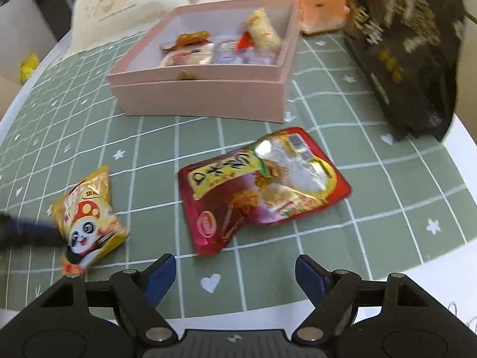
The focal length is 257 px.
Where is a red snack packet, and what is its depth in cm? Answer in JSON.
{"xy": [262, 189], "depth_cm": 17.8}
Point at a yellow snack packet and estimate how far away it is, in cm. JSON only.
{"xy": [88, 216], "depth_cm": 18.5}
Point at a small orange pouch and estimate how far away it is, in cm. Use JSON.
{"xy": [322, 10], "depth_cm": 27.8}
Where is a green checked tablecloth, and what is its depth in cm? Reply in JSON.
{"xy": [385, 185], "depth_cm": 18.4}
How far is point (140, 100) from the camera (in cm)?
25.0
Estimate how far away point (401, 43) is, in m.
0.163
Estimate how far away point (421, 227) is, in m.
0.161
